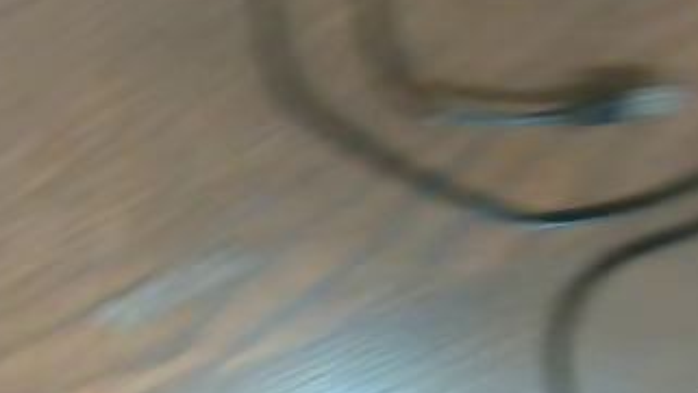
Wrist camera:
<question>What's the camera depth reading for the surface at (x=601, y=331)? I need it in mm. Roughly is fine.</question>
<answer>Looks like 294 millimetres.</answer>
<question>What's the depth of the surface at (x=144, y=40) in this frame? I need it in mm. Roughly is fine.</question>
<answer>About 319 millimetres from the camera.</answer>
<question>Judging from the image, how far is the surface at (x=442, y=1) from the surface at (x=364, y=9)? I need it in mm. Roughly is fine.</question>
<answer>Estimated: 32 millimetres.</answer>
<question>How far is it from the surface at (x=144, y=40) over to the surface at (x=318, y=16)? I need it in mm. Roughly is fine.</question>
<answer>That's roughly 81 millimetres.</answer>
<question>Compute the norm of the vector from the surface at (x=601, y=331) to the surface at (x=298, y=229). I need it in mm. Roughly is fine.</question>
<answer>Roughly 135 millimetres.</answer>
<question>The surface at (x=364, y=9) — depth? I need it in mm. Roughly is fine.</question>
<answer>Depth: 301 millimetres.</answer>
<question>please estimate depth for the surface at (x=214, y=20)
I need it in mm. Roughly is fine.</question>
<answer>Depth: 313 millimetres.</answer>
